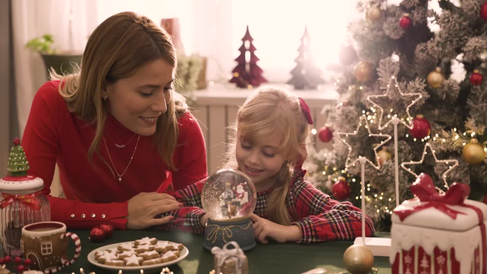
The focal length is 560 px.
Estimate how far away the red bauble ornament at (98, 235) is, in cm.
144.8
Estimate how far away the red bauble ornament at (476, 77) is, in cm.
236.5
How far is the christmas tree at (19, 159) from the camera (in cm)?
132.0
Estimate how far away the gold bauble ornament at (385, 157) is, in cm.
259.2
